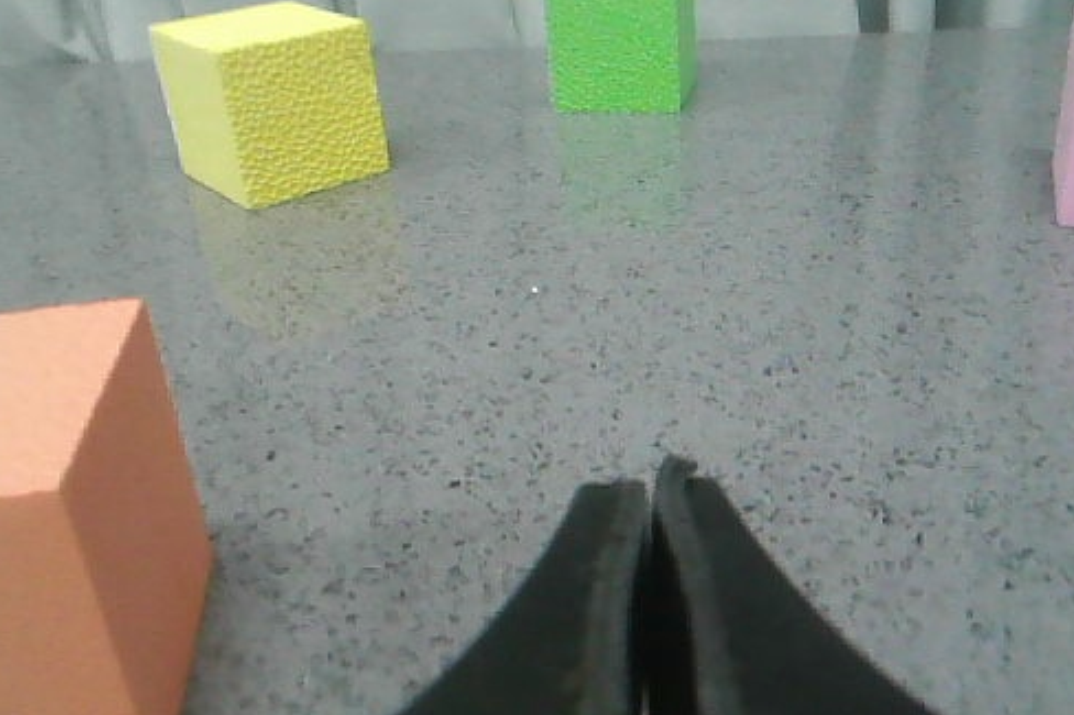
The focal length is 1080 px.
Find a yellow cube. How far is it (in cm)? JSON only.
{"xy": [271, 84], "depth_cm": 39.5}
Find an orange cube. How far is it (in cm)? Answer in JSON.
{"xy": [75, 546], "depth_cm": 15.4}
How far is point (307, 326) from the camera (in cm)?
32.1
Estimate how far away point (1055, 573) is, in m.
0.214
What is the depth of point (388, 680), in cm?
19.6
